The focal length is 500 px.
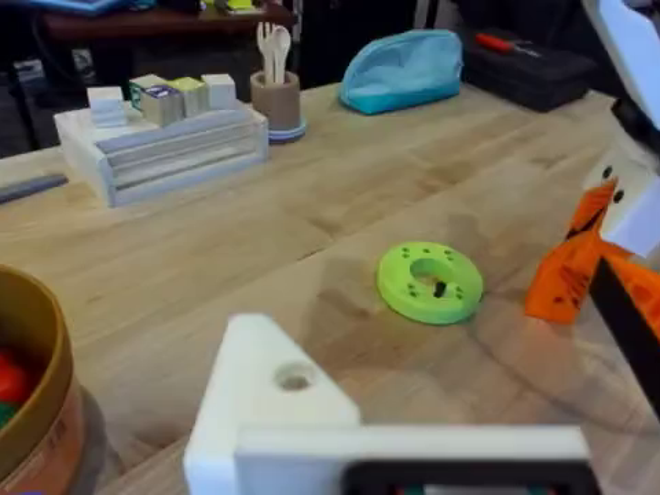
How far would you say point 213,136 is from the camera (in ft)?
1.79

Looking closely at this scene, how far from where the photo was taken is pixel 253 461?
9.2 centimetres

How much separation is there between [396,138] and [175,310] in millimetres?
396

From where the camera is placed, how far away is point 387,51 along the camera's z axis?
69.4 cm

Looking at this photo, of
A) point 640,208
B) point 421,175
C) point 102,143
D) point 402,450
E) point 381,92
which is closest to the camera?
point 402,450

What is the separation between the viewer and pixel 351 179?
569 mm

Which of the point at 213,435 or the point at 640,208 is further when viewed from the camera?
the point at 640,208

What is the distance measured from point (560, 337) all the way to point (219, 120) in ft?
1.31

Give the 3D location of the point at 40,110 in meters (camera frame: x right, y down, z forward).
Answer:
(-1.391, -0.659, 2.498)

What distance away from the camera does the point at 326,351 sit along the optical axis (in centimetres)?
36.6

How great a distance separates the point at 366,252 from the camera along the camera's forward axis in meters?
0.46

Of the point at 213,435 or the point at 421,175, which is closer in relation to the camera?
the point at 213,435

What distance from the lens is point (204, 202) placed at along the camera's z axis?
1.669ft

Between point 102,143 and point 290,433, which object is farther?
point 102,143

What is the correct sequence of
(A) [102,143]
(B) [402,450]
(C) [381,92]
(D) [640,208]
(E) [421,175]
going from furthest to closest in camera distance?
(C) [381,92], (E) [421,175], (A) [102,143], (D) [640,208], (B) [402,450]

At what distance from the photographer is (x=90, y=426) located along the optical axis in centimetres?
30.8

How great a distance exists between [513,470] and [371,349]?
292mm

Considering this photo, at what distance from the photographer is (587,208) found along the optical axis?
14.34 inches

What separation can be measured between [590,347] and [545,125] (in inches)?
17.91

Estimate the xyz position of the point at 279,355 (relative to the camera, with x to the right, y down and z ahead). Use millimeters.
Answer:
(-12, 26, 122)

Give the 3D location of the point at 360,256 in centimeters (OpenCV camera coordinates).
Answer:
(2.9, 0.8, 45.8)

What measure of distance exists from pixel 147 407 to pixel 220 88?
355 millimetres

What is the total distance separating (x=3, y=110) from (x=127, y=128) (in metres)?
2.64
